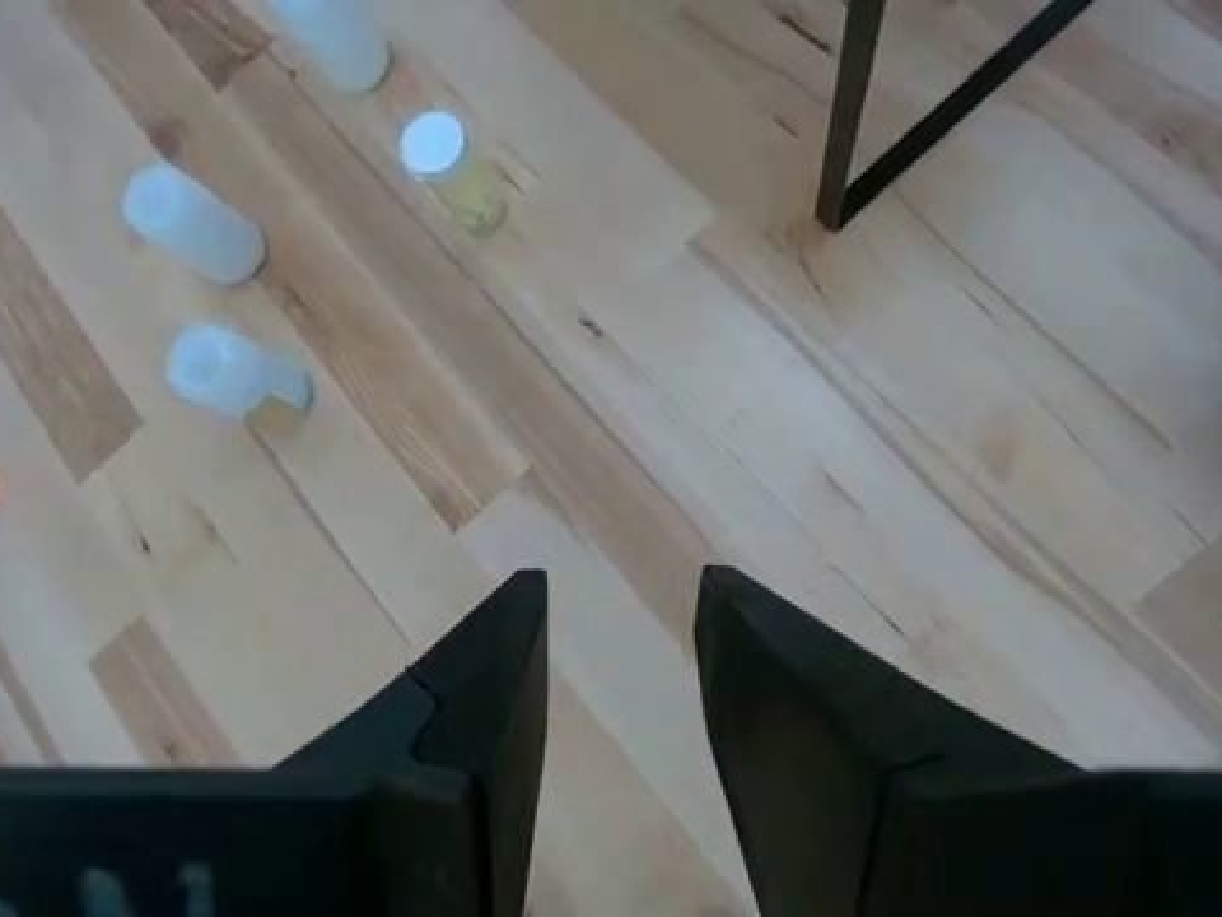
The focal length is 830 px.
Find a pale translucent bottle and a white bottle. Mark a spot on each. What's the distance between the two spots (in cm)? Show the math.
Pale translucent bottle: at (462, 177), depth ≈ 32.6 cm
White bottle: at (176, 215), depth ≈ 34.6 cm
Offset across the image ≈ 12.3 cm
Depth offset = 34.6 − 32.6 = 2.0 cm
Straight-line distance = √(offset across the image² + depth offset²) = √(12.3² + 2.0²) = 12.5 cm
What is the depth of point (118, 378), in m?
0.410
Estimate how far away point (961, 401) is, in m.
0.316
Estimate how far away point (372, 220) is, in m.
0.390
